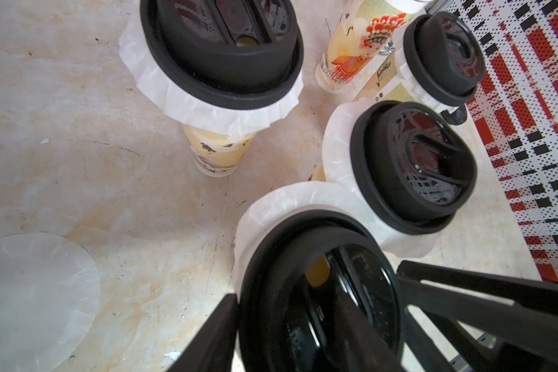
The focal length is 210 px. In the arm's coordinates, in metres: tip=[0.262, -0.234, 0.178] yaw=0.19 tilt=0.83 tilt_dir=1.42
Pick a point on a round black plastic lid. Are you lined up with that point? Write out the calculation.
Round black plastic lid: pixel (442, 51)
Spot straight below the gripper: (284, 304)
Offset right in the image: about 0.136 m
Offset up in the image: about 0.170 m
Image right, in the arm's axes = (cos(yaw), sin(yaw)) = (cos(0.19), sin(0.19)) = (0.982, 0.189)
Image up, in the arm's axes = (-sin(yaw), cos(yaw)) = (-0.189, 0.982)
Move = offset right * image right + offset up * image up = 0.136 * (0.982, 0.189) + 0.170 * (-0.189, 0.982) = (0.101, 0.193) m
Target = tip + move = (0.262, -0.234) + (0.101, 0.193) = (0.363, -0.041) m
Distance to move = sqrt(0.101^2 + 0.193^2) = 0.218 m
Lined up (within 0.02 m)? 0.218 >= 0.02, so no
